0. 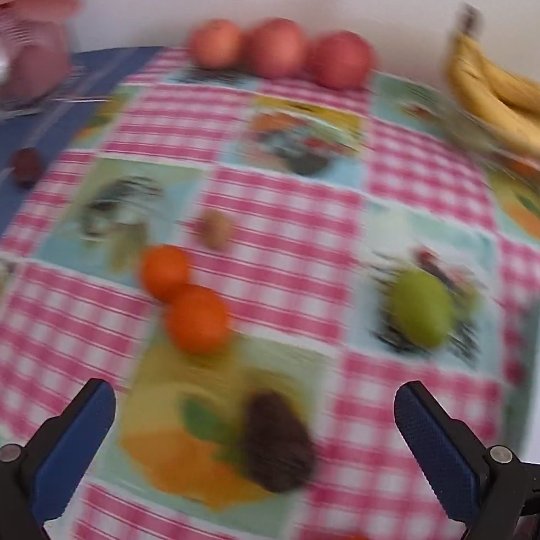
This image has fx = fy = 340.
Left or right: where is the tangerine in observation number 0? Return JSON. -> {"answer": "left"}
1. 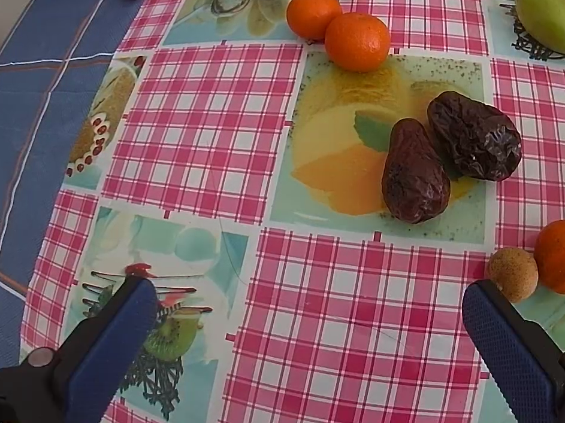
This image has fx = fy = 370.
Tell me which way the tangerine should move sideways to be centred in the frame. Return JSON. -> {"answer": "left"}
